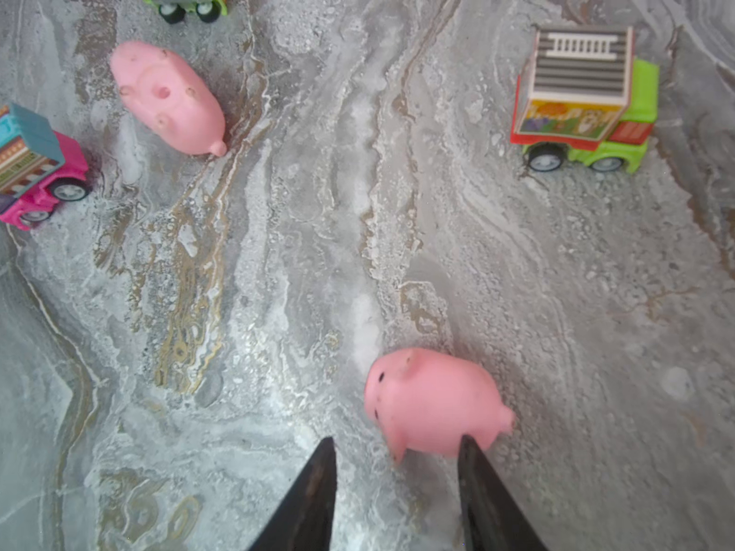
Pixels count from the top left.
the pig at x=428, y=398 left-right relation to gripper: Right.
Vertical fingertip aim correction toward the pig at x=428, y=398 (wrist cam): Up.
